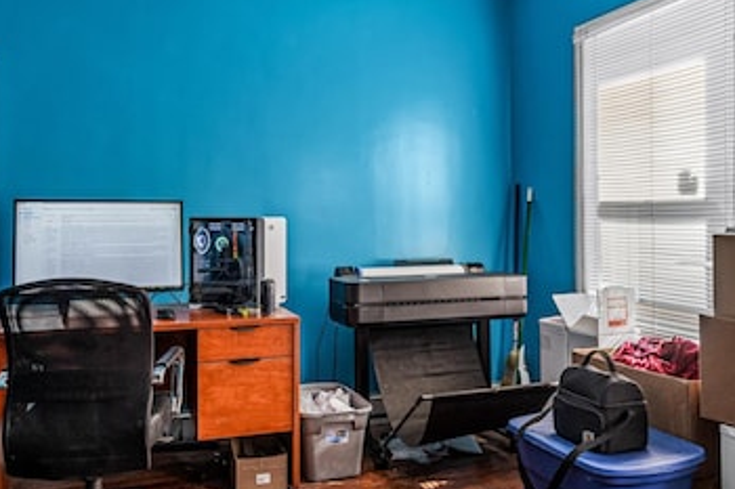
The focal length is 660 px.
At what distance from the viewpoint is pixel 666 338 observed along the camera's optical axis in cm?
309

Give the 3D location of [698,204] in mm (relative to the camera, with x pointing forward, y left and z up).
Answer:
(3036, -1462, 185)

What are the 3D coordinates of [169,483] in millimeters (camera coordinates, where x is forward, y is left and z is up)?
(3043, 930, -1106)

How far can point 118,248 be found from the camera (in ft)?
9.95

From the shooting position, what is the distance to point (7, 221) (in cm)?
320

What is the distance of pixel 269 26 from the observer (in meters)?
3.64

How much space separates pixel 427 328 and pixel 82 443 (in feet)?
6.64

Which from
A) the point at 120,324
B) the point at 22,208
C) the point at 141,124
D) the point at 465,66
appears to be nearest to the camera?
the point at 120,324

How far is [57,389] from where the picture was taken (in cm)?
216

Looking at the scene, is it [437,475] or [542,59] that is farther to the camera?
[542,59]

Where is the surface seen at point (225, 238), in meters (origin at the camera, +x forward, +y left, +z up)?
(3.19, 0.71, 0.04)

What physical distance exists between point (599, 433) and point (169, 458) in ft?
6.97

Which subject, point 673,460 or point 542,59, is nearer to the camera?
point 673,460

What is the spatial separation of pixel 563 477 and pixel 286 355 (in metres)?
1.26

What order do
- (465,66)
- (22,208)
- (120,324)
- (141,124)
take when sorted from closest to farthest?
(120,324)
(22,208)
(141,124)
(465,66)

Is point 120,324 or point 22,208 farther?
point 22,208

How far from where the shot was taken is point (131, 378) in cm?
221

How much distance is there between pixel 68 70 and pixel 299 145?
1.29 metres

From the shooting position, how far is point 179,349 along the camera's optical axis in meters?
2.69

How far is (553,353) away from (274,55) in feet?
7.25

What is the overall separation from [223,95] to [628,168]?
217cm

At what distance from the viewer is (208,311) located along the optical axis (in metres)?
3.10

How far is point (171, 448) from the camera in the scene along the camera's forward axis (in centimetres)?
340
